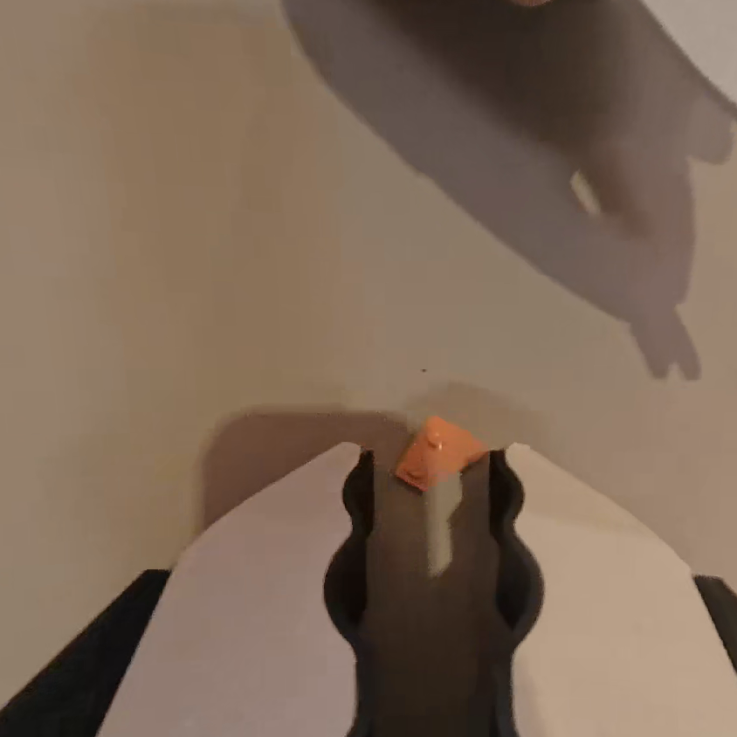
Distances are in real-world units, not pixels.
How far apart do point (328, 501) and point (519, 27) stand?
142mm

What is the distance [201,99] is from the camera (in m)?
0.192

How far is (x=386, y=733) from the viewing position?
13.4cm

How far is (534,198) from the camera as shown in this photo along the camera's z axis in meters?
0.176

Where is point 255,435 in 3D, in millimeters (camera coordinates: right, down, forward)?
(-25, 16, 160)

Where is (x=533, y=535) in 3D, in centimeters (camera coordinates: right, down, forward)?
(2.4, 2.4, 9.7)

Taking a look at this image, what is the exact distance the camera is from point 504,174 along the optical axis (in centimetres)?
17.9

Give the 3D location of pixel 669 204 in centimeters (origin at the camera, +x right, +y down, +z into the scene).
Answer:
(7.3, -3.8, 17.3)

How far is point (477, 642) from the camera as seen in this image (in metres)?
0.139

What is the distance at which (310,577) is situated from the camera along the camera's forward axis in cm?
9.0

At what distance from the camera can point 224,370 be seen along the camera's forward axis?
0.166 m

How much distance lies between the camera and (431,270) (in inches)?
6.74

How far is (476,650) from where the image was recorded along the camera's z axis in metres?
0.139
